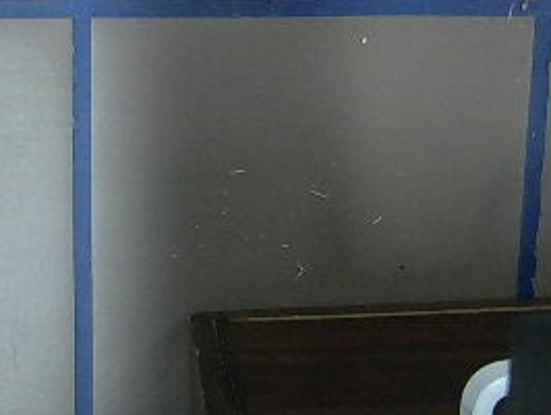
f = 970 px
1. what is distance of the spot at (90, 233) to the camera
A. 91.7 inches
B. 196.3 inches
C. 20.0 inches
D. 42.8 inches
C. 20.0 inches
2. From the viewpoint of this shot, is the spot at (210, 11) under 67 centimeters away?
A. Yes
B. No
A. Yes
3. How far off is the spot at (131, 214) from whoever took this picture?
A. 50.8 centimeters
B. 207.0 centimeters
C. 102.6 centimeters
A. 50.8 centimeters
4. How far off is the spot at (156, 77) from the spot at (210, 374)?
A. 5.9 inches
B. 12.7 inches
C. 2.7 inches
A. 5.9 inches
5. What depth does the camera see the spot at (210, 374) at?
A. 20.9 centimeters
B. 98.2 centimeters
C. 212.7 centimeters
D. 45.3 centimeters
D. 45.3 centimeters
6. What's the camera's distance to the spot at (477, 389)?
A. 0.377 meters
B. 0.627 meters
A. 0.377 meters
